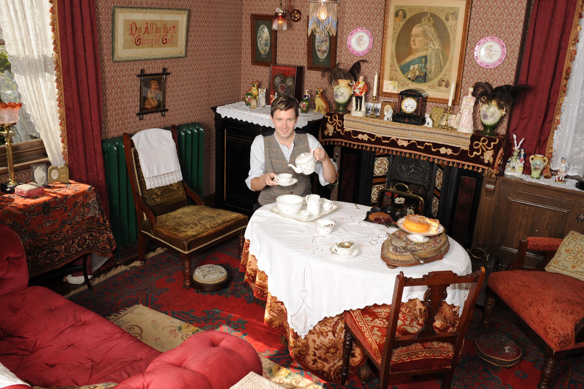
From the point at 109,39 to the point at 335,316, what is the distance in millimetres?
3318

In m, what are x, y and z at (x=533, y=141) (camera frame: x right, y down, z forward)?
(2.37, -0.52, 4.82)

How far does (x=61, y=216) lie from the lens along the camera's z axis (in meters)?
3.76

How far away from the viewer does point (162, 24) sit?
4.99m

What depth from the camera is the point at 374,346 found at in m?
2.79

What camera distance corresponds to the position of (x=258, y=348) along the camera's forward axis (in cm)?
358

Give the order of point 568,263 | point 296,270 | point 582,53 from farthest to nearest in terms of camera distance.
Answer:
point 582,53, point 568,263, point 296,270

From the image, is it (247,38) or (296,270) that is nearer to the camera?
(296,270)

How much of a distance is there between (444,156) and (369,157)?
859 mm

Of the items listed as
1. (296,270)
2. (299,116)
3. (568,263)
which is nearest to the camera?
(296,270)

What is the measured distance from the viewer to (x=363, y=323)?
2941mm

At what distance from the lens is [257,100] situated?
5.88 m

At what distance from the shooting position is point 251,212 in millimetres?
5865

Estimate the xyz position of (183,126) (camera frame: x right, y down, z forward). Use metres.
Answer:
(-1.23, -0.77, 5.44)

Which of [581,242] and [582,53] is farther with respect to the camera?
[582,53]

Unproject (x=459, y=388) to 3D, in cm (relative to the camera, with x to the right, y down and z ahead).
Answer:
(111, 128, 328)

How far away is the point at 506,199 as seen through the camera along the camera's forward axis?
4.77 m

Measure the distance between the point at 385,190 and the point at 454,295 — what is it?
962 mm

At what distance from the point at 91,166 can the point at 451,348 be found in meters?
3.41

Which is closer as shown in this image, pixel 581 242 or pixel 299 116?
pixel 581 242

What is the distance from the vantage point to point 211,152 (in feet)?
20.2

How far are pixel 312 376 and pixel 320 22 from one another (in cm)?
252

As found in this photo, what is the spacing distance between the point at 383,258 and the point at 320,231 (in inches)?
20.5
